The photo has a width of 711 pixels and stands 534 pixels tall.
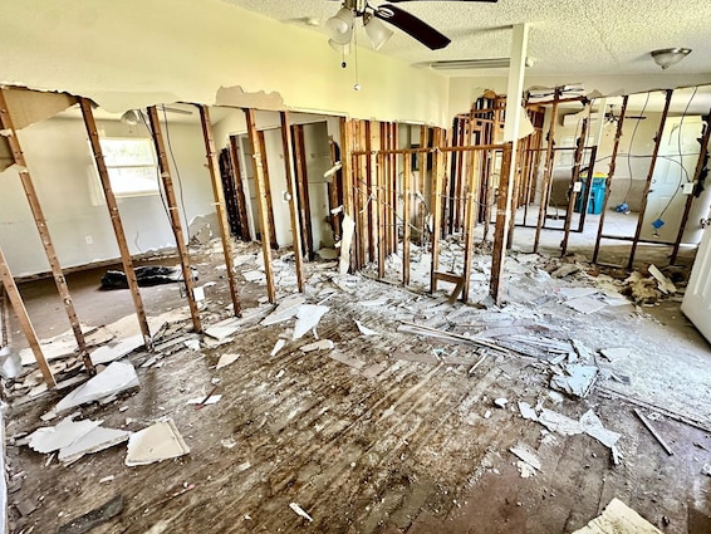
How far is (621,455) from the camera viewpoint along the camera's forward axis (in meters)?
1.85

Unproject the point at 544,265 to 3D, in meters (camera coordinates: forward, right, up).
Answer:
(4.85, 2.80, 0.02)

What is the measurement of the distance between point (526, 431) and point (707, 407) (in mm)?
1287

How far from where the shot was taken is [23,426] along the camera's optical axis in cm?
231

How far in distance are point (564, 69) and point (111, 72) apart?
507 cm

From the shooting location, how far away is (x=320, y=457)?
76.6 inches

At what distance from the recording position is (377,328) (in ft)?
10.9

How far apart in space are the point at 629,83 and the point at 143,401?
6483mm

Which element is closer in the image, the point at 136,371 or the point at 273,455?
the point at 273,455

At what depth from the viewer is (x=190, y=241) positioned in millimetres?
7030

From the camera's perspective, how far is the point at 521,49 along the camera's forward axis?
9.57 feet

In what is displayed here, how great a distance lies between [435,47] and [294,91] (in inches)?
63.0

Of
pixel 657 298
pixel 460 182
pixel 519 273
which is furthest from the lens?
pixel 460 182

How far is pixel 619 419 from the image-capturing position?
2.10m

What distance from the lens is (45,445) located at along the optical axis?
213 centimetres

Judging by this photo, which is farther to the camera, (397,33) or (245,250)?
(245,250)

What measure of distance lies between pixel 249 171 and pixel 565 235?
5.79 metres

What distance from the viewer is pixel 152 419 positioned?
7.62 feet

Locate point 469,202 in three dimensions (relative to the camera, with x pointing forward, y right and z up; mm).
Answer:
(3360, 1162, 655)

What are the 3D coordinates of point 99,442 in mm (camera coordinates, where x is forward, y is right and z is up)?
(2137, -1564, -1077)

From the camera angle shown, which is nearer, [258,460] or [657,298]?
[258,460]

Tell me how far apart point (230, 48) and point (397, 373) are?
302 cm

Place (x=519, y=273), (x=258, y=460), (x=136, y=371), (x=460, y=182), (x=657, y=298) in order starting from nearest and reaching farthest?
(x=258, y=460), (x=136, y=371), (x=657, y=298), (x=519, y=273), (x=460, y=182)
